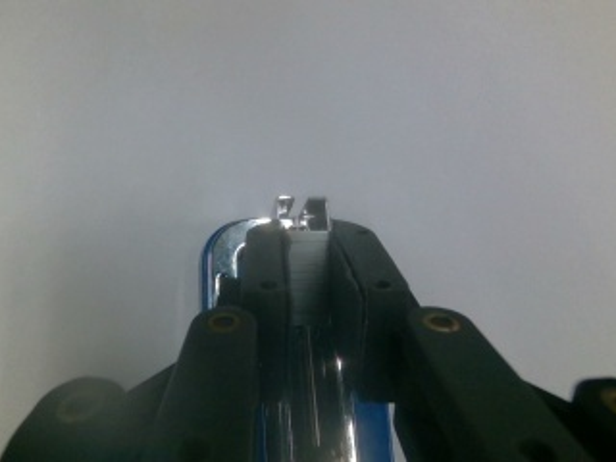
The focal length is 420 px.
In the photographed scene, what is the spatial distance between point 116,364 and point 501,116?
0.19 metres

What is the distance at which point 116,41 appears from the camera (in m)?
0.17

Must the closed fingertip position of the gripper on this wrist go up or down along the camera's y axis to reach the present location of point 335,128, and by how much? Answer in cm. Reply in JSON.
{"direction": "up", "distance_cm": 5.0}

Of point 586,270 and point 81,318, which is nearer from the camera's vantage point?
point 81,318

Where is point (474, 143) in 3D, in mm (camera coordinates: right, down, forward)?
(71, -38, 188)

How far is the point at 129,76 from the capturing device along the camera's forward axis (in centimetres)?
17.0

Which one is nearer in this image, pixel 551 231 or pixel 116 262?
pixel 116 262

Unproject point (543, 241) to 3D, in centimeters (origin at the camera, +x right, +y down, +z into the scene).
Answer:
(9.3, 0.4, 17.5)

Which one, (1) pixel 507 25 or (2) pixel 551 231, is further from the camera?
(1) pixel 507 25

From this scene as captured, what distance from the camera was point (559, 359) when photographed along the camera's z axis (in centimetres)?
15.8

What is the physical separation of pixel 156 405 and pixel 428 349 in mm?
41

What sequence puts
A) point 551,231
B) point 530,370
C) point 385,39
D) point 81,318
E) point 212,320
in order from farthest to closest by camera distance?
point 385,39 → point 551,231 → point 530,370 → point 81,318 → point 212,320

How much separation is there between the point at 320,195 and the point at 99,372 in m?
0.10

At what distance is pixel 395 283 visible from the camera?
0.251ft

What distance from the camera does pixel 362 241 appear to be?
9.2 centimetres

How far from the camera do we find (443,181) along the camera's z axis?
0.18 meters

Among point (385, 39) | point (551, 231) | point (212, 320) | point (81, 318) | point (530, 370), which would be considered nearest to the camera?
point (212, 320)

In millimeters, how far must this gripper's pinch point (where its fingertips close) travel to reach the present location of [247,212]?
50

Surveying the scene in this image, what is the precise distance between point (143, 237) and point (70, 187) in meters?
0.04

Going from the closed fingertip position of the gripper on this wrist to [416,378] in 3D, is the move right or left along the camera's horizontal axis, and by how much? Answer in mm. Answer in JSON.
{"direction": "right", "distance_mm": 18}

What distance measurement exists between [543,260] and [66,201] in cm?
18.3

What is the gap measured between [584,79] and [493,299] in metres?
0.13

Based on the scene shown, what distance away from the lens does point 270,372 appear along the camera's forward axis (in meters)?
0.07

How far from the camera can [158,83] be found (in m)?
0.17

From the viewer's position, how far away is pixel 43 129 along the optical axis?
6.06 inches

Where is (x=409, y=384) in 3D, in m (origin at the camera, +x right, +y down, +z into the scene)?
(0.016, 0.025, 0.069)

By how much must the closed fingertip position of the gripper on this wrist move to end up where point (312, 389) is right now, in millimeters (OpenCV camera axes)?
(3, 30, -17)
